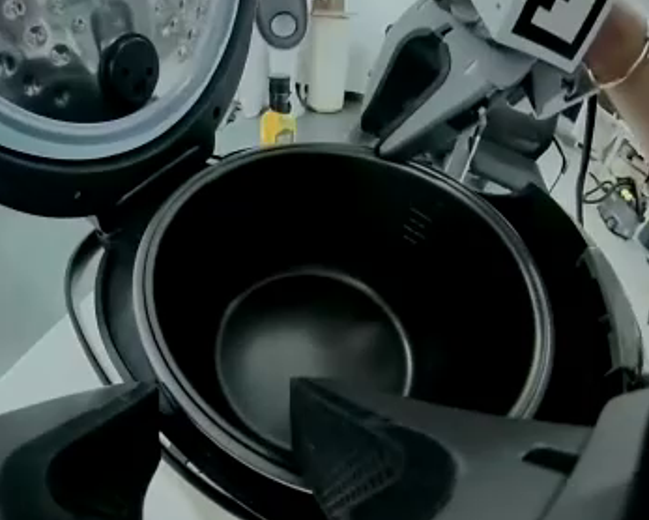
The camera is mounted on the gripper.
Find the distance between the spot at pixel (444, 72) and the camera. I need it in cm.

I'd say 17.5 centimetres.

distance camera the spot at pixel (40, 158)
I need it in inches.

3.2 inches from the camera.

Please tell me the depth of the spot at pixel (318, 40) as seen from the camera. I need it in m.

Around 1.764 metres.

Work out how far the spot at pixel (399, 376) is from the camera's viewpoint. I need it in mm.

I'd say 206 millimetres.

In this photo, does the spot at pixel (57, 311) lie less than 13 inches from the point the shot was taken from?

No.

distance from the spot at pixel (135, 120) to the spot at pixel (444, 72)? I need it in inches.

Close to 8.2 inches.

